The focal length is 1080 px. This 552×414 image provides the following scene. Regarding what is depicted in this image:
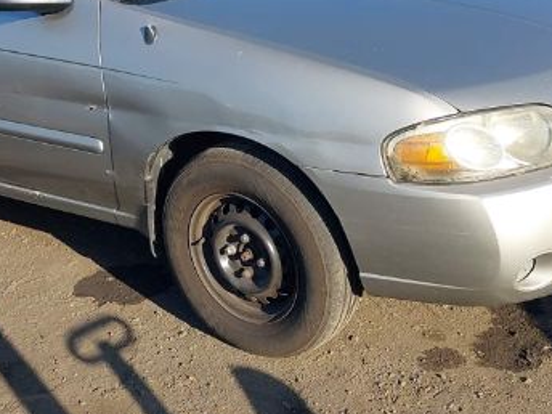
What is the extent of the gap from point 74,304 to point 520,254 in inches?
68.0

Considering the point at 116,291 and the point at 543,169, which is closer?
the point at 543,169

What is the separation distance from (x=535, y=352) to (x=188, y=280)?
1155mm

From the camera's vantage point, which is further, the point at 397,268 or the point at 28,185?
the point at 28,185

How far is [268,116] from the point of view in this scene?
10.6ft

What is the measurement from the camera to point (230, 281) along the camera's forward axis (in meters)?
3.59

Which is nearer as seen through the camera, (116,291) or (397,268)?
(397,268)

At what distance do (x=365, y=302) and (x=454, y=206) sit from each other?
956 millimetres

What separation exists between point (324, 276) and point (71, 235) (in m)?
1.62

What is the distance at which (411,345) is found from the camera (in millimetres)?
3654

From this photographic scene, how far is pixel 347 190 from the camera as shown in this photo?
10.4ft

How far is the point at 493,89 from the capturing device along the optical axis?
124 inches

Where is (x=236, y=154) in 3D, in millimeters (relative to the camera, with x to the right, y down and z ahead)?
(-123, -163, 3344)

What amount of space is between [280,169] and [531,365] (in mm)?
1022

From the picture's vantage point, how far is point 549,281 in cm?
321

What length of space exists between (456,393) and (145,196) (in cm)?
120

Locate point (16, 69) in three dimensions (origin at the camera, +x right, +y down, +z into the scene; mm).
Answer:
(-930, -491, 3796)

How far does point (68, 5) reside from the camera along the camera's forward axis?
362cm

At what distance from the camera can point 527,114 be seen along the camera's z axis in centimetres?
314

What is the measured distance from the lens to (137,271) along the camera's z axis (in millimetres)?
4238

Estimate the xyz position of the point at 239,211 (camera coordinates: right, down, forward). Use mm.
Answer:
(-117, 11, 3464)
